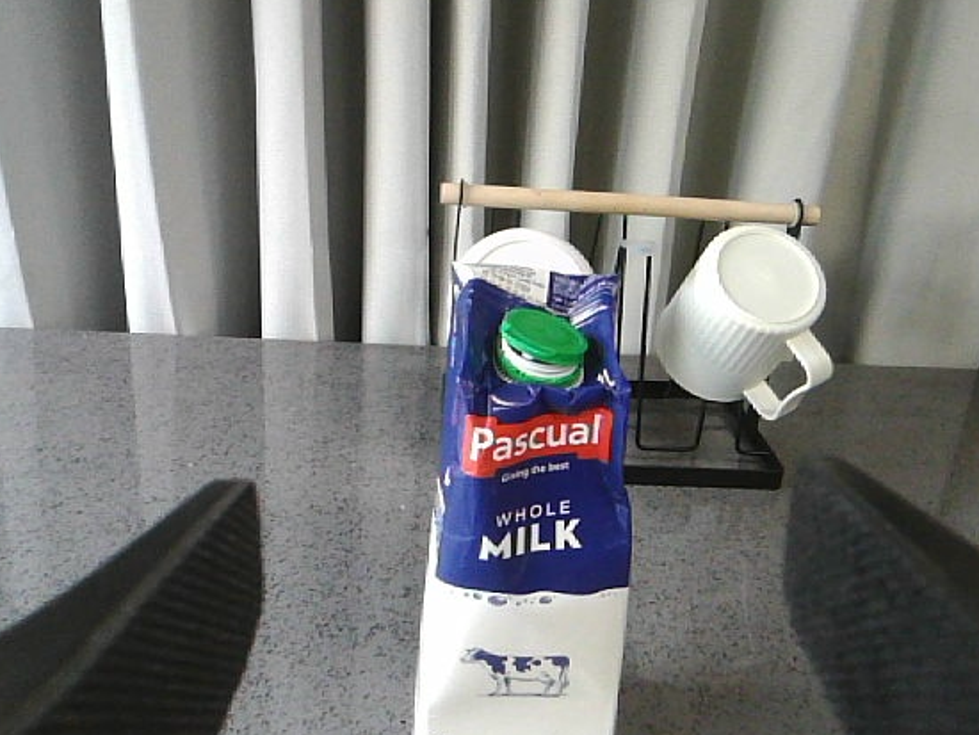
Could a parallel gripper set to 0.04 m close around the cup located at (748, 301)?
nope

